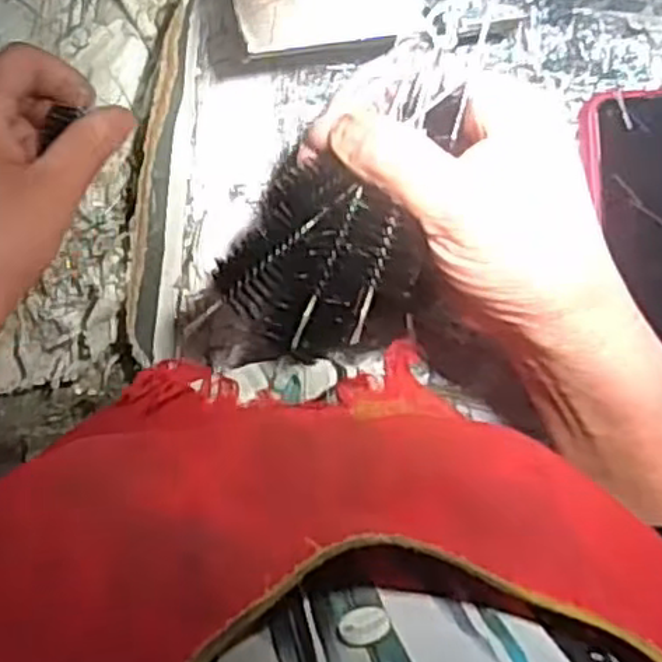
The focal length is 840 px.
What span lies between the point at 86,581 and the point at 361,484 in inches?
3.81

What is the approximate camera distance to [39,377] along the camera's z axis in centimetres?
37.0

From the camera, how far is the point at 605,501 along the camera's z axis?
287 millimetres

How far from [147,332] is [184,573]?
0.494ft

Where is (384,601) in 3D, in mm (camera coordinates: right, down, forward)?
(12, 69, 243)

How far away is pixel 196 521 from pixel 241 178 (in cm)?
17.9

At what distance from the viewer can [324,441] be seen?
12.26 inches

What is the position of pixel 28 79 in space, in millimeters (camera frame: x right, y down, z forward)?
(-119, -99, 309)

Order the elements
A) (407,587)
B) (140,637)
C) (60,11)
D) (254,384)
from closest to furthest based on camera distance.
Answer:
(140,637) < (407,587) < (254,384) < (60,11)

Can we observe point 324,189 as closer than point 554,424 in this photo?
Yes

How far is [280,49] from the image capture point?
1.064ft

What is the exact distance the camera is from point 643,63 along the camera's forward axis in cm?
42.8

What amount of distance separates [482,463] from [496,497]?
22 mm

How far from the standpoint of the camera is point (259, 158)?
0.39 metres

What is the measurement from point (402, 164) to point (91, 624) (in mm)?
169

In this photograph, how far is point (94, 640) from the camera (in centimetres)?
21.6

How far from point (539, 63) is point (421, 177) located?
0.15 metres

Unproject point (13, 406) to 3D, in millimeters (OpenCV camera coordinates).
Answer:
(-144, 34, 374)

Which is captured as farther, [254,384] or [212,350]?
[212,350]

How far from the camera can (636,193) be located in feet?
1.38

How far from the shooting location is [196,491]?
0.904 ft

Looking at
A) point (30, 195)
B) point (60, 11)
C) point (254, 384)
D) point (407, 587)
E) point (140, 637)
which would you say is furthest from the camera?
point (60, 11)

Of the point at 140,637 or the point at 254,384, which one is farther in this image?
the point at 254,384
